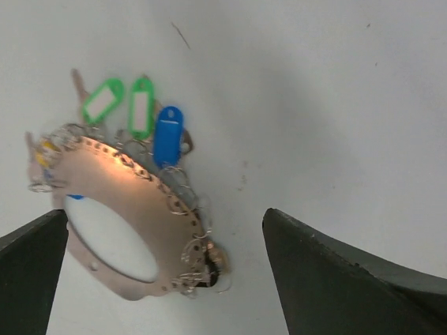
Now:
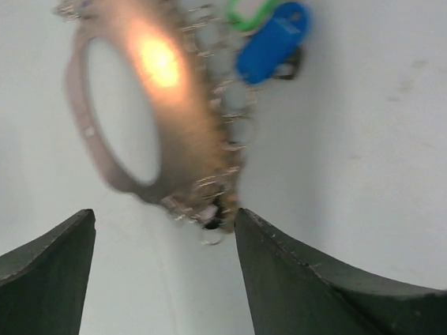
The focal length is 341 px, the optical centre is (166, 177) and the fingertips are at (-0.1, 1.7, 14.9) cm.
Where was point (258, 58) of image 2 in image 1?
[165, 148]
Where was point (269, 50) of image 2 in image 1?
[168, 140]
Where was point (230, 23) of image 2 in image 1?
[134, 137]
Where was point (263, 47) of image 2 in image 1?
[163, 140]
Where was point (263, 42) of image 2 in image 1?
[161, 137]
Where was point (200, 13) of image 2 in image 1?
[123, 142]
